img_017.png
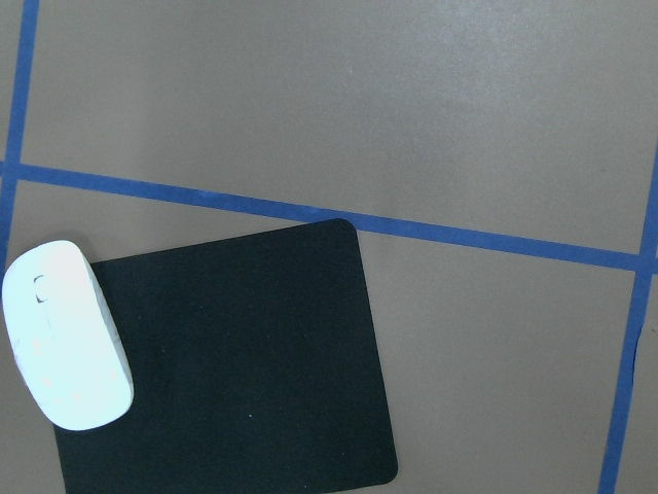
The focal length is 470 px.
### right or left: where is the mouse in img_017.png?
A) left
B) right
A

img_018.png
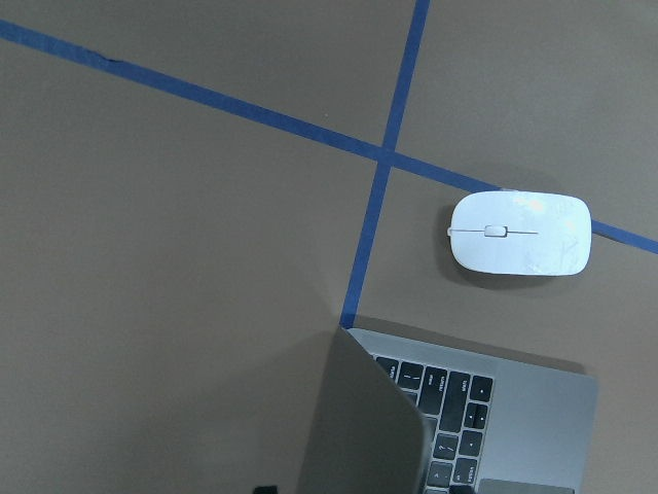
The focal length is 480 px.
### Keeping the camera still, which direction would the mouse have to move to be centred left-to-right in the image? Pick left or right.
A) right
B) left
B

